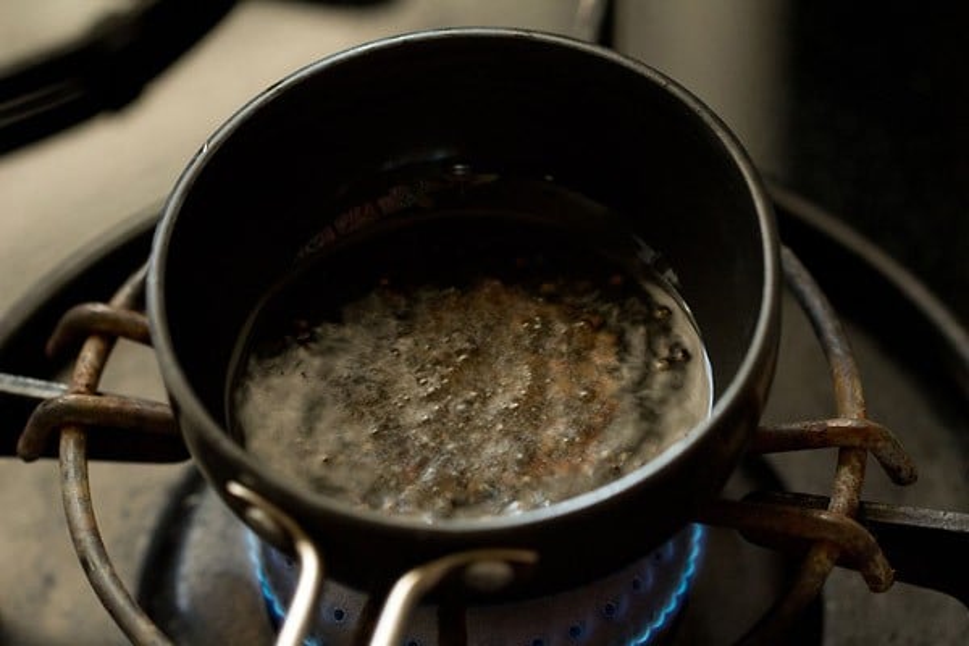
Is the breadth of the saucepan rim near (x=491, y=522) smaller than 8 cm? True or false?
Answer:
false
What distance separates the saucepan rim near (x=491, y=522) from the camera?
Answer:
The camera is 37.5 cm from the saucepan rim near (x=491, y=522).
